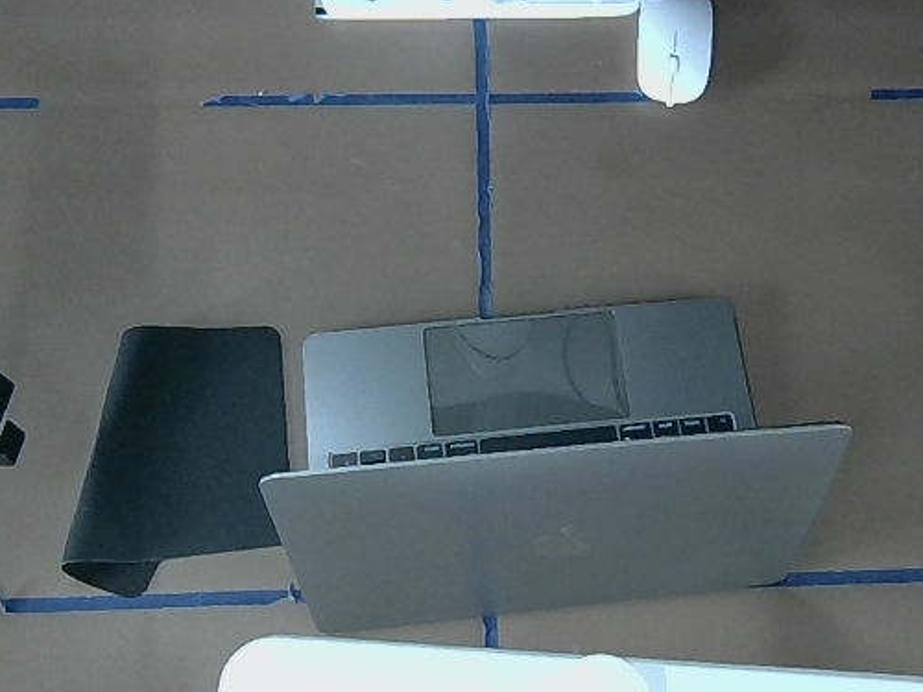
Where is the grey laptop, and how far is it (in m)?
(462, 471), 0.648 m
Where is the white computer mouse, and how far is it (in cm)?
(676, 26), 100.7 cm
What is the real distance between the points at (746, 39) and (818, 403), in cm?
32.5
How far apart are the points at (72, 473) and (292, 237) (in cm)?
23.1
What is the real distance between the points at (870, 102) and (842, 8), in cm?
9.9
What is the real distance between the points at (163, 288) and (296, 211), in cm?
11.4
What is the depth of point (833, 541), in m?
0.856
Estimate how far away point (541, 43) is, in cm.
102.0
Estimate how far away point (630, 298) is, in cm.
92.8
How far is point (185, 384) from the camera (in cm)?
88.2
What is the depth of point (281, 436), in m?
0.874
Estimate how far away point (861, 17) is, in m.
1.055
